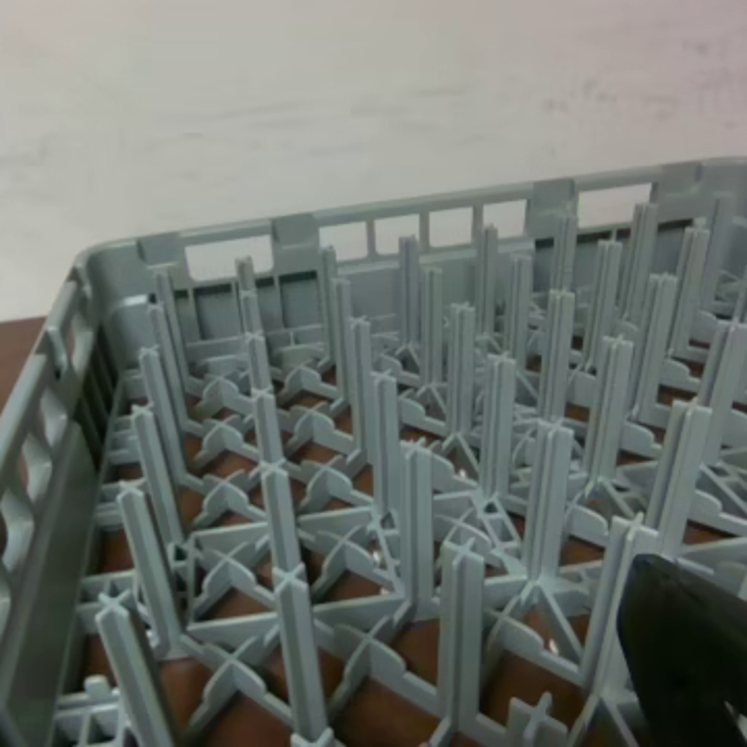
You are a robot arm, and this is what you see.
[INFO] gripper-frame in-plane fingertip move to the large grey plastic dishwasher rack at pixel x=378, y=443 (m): 0.046 to the right, 0.092 down
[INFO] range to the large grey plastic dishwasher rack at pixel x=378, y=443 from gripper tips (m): 0.229
